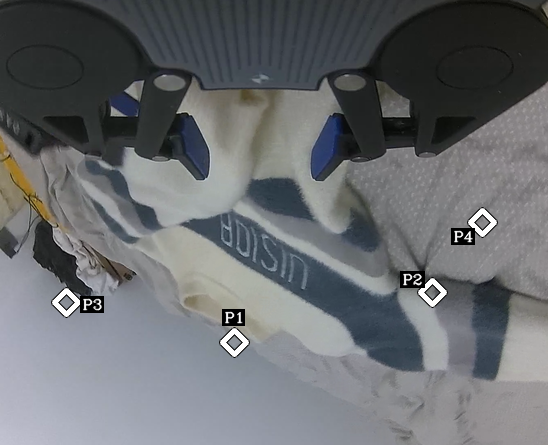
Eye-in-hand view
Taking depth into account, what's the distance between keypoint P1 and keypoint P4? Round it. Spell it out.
sixty-five centimetres
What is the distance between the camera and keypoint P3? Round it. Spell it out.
one hundred eleven centimetres
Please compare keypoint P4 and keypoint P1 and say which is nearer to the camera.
keypoint P4
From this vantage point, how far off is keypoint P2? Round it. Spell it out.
twenty-four centimetres
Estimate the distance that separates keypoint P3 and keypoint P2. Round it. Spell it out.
one hundred forty-one centimetres
